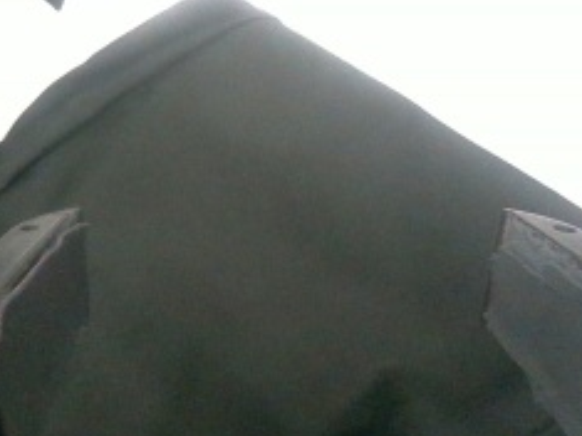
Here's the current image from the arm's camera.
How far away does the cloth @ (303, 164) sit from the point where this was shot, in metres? 0.192 m
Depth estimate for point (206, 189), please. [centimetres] 18.6 cm
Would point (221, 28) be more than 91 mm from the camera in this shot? Yes
